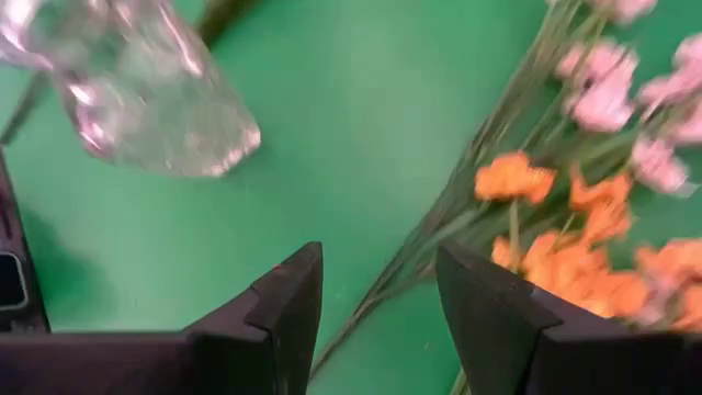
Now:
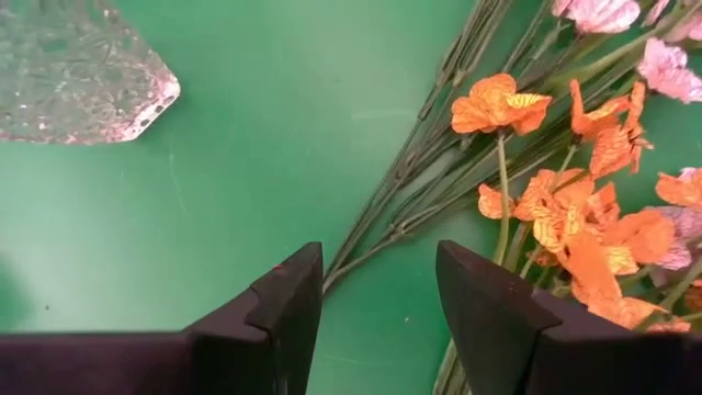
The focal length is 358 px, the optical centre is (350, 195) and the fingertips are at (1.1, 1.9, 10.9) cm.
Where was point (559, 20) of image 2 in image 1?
[568, 114]
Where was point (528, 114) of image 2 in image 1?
[535, 187]
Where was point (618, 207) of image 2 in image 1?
[607, 267]
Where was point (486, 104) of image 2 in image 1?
[503, 177]
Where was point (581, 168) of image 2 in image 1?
[579, 234]
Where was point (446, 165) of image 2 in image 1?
[469, 220]
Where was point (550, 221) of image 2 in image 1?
[549, 274]
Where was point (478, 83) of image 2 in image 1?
[498, 160]
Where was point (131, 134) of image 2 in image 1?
[218, 171]
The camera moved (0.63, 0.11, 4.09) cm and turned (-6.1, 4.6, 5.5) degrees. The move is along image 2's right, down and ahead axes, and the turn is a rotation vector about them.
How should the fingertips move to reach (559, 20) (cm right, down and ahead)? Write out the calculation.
Match in image 1: (568, 114)
Lens distortion: small
Corrected for the turn = (568, 114) rotated by (6.1, -4.6, -5.5) degrees = (526, 58)
Shift in y = 58 - 20 = 38 px
Pixels from centre = 58 - 195 = -137 px
Depth = (focal length * move down - pixels from centre * move ahead) / shift = (358 * 0.11 - (-137) * 4.09) / 38 = (39.38 - (-560.33)) / 38 = 599.71 / 38 = 15.8 cm
Right of the camera: about 9.4 cm
Down from the camera: about -7.9 cm
From the fingertips = (right, down, depth) - fingertips = (9.4, -7.9, 15.8) - (1.1, 1.9, 10.9) = (8.3, -9.8, 4.9) cm
If I closed now, would that point be between the fingertips? no
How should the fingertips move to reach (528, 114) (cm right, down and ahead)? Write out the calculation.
Match in image 1: (535, 187)
Lens distortion: small
Corrected for the turn = (535, 187) rotated by (6.1, -4.6, -5.5) degrees = (498, 134)
Shift in x = 498 - 528 = -30 px
Pixels from centre = 498 - 350 = 148 px
Depth = (focal length * move right - pixels from centre * move ahead) / shift = (358 * 0.63 - 148 * 4.09) / (-30) = (225.54 - 605.32) / (-30) = -379.78 / (-30) = 12.7 cm
Right of the camera = (x - centre x) * depth / focal length = (528 - 350) * 12.7 / 358 = 6.3 cm
Down from the camera = (y - centre y) * depth / focal length = (114 - 195) * 12.7 / 358 = -2.9 cm
From the fingertips = (right, down, depth) - fingertips = (6.3, -2.9, 12.7) - (1.1, 1.9, 10.9) = (5.2, -4.8, 1.8) cm
If I closed now, would that point be between the fingertips? no
